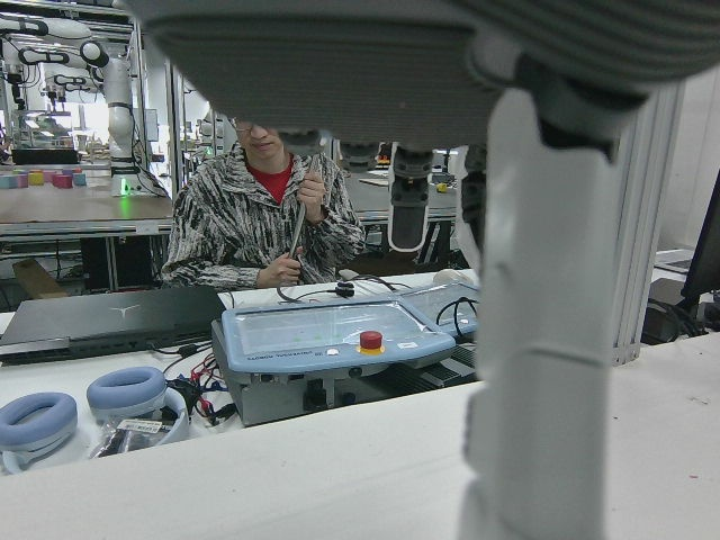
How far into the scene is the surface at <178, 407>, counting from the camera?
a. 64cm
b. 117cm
a
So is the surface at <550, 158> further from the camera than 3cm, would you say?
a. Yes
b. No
a
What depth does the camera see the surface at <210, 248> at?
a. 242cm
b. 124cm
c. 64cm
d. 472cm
b
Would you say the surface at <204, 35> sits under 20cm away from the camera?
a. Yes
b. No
a
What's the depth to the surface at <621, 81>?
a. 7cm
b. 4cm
a
